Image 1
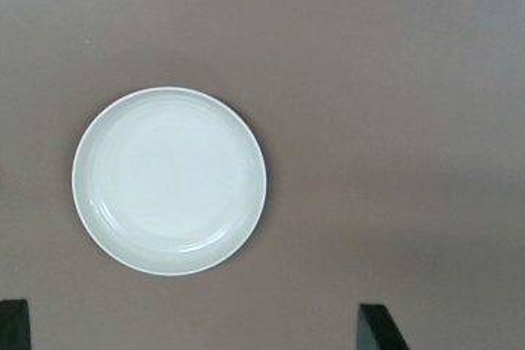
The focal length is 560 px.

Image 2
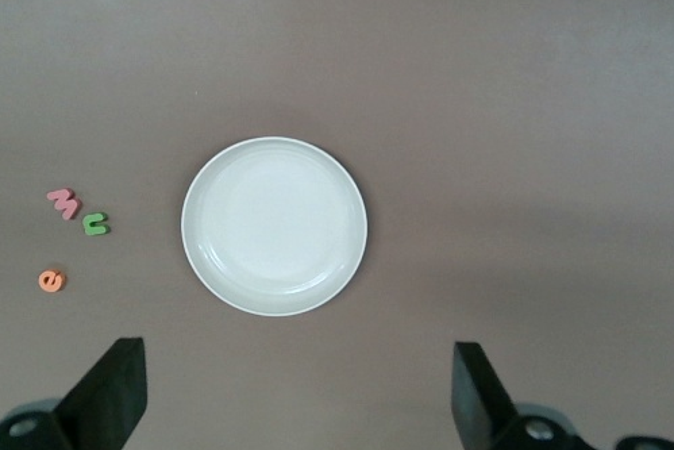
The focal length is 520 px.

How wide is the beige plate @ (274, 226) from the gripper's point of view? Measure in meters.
0.201 m.
